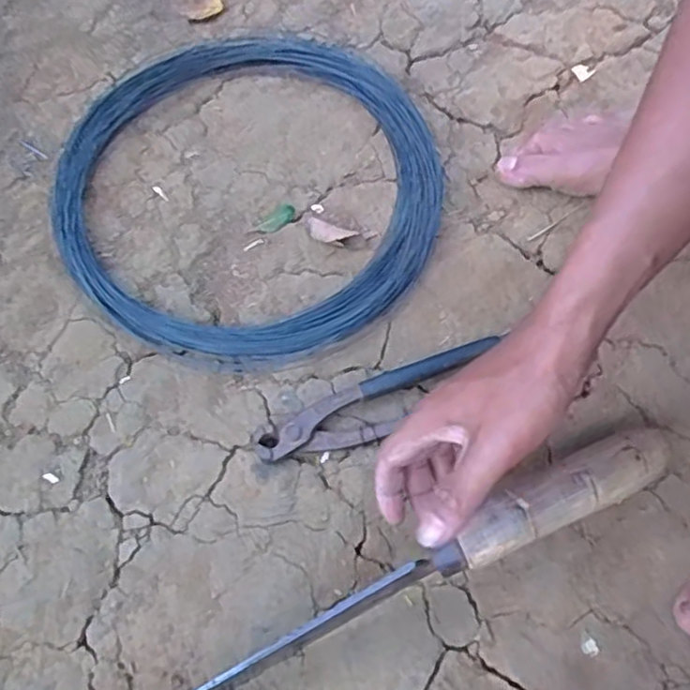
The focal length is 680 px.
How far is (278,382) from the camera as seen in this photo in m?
0.513

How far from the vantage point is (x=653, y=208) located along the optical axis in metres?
0.313

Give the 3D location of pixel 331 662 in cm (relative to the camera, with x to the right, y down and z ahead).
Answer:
(-0.9, 20.4, 43.6)

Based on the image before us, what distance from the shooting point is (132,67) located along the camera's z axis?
637mm

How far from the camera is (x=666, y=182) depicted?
0.307m

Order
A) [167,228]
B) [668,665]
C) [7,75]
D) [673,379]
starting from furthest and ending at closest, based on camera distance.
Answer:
1. [7,75]
2. [167,228]
3. [673,379]
4. [668,665]

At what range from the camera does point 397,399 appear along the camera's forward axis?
50.0cm

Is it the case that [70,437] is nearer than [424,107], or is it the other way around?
[70,437]

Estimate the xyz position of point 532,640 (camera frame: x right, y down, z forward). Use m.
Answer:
(0.121, 0.191, 0.436)

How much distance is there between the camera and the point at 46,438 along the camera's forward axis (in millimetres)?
506

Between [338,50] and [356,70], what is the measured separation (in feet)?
0.138

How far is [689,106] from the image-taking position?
29.7 cm

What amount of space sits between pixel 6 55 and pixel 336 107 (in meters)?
0.329

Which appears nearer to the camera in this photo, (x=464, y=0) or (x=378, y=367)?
(x=378, y=367)

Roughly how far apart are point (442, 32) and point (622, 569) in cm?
50.4

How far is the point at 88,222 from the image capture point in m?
0.573

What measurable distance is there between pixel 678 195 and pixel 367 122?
35.3 centimetres

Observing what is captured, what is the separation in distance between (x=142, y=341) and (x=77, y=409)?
0.228 ft

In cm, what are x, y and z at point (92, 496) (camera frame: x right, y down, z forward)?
(-18.1, 10.8, 48.5)

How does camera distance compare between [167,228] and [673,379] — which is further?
[167,228]

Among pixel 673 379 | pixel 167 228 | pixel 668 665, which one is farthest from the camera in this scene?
pixel 167 228

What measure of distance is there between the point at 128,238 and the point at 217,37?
0.753 feet

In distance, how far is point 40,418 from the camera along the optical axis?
0.512 meters
